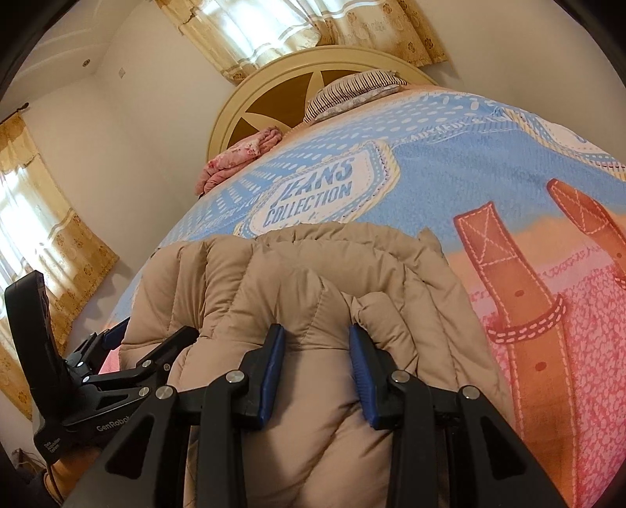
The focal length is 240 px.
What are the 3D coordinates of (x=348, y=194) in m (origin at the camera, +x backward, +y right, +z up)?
(-0.357, 0.053, 0.113)

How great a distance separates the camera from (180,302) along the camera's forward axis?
14.1 centimetres

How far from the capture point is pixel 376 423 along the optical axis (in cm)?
6.3

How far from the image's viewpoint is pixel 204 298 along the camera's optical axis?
139 millimetres

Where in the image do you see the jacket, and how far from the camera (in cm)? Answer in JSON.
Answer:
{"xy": [313, 281], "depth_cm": 12.6}

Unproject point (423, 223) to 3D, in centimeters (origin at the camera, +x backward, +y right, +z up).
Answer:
(-22.9, 11.4, 4.6)

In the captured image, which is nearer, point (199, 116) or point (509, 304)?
point (509, 304)

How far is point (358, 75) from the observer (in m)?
1.07

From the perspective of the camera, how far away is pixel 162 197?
2004 mm

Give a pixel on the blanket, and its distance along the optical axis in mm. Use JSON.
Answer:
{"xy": [469, 164], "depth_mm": 247}

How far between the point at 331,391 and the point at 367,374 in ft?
0.07

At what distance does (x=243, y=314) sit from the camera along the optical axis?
117 mm

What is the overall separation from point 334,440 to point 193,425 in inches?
2.04

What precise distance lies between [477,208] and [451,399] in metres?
0.21

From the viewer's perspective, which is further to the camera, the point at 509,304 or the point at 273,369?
the point at 509,304

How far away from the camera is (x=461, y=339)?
96 mm

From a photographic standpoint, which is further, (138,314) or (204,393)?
(138,314)

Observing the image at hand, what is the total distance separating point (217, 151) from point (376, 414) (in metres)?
2.03

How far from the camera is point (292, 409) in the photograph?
81mm
